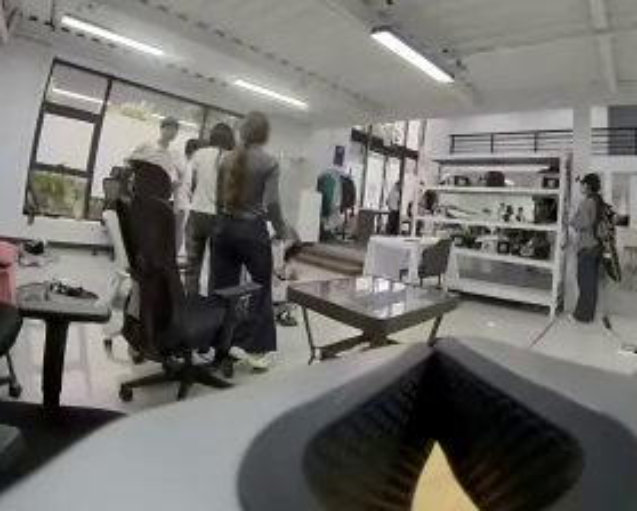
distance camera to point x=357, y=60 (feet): 11.6
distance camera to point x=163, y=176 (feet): 4.4
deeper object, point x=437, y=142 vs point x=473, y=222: point x=437, y=142
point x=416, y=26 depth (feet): 8.5
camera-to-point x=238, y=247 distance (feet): 6.7
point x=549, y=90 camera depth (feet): 10.1
